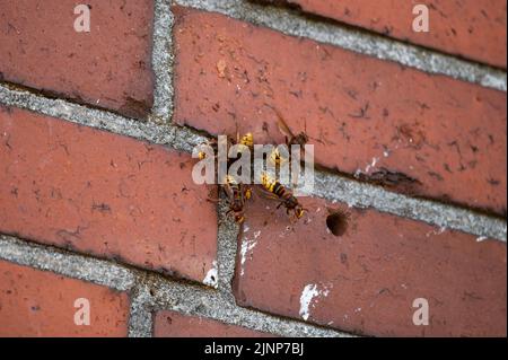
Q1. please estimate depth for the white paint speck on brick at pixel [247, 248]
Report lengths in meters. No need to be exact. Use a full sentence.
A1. The estimated depth of the white paint speck on brick at pixel [247, 248] from the camera is 0.70 m.

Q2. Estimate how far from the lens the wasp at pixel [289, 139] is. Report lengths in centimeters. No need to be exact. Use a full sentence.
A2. The camera is separated from the wasp at pixel [289, 139] by 70 cm.

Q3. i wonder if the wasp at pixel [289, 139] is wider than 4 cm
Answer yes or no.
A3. No.

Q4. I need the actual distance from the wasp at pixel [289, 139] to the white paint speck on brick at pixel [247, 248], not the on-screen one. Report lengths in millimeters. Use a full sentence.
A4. The Euclidean distance from the wasp at pixel [289, 139] to the white paint speck on brick at pixel [247, 248] measures 64 mm.

